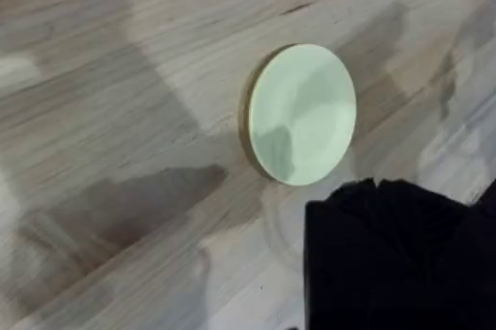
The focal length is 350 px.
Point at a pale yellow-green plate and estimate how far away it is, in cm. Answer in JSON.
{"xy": [303, 104], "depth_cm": 28.8}
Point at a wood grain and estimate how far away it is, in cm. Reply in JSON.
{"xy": [147, 238], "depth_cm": 22.8}
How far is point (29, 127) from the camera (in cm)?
17.8
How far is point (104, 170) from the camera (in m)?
0.20
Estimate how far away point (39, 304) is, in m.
0.20
